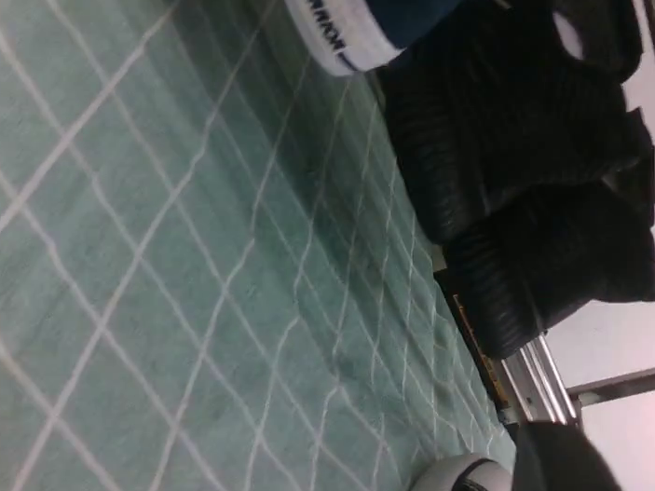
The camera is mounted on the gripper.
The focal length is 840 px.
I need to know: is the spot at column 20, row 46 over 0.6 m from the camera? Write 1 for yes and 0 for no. 0
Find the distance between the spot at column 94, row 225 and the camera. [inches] roughly 10.8 in
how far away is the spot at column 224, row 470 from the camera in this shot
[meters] roughly 0.308 m
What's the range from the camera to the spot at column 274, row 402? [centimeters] roughly 36.5 cm
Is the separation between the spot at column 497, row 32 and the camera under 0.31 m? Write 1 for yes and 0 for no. 0
